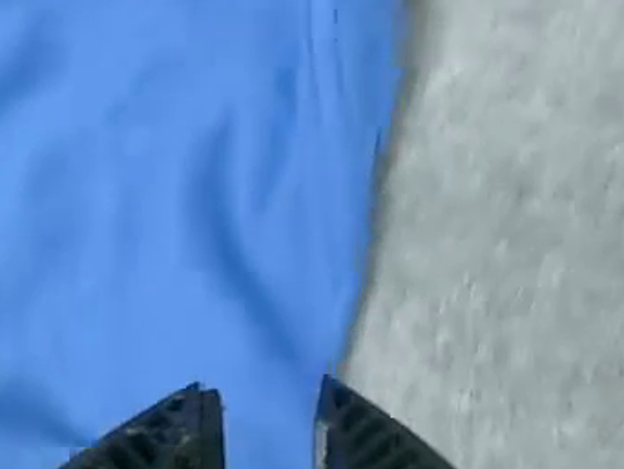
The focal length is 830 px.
The image puts the point at <427, 159> at a depth of 9.2 in.
The vector from the point at <329, 252> to the point at <404, 236> has a length of 0.9 in.
The distance of the point at <263, 294> from the point at <426, 376> is about 2.1 in.
The vector from the point at <400, 115> to the point at <427, 159> has a length of 0.6 in.
